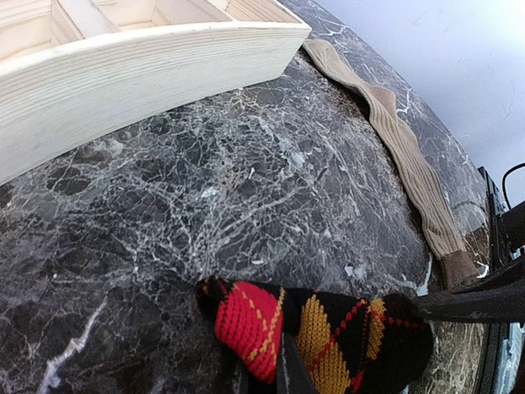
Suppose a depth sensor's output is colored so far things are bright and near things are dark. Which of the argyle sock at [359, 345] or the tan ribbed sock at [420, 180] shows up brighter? the tan ribbed sock
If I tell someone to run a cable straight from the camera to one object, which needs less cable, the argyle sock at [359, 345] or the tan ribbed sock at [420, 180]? the argyle sock
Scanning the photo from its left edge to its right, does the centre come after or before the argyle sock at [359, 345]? before
